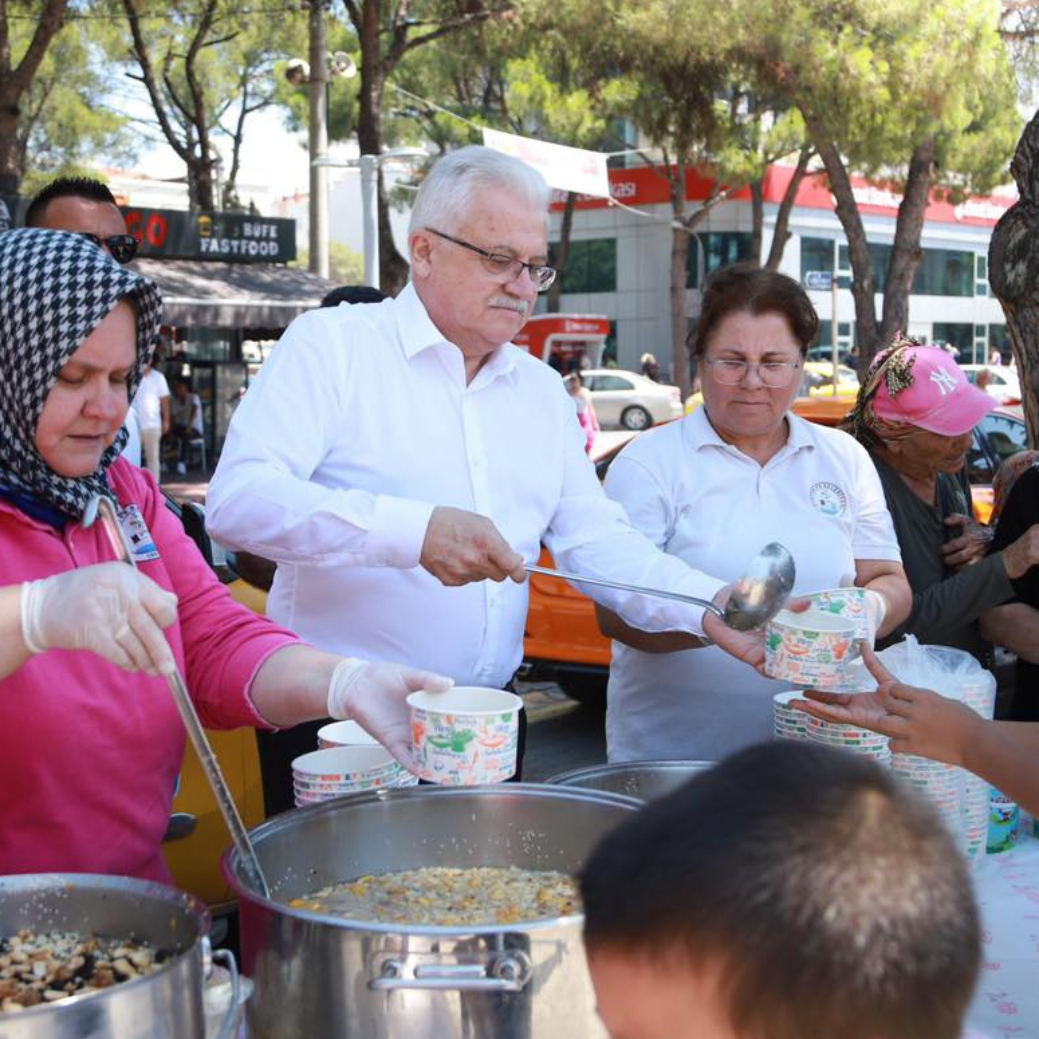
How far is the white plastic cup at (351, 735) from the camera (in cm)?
212.1
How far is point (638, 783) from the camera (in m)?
2.184
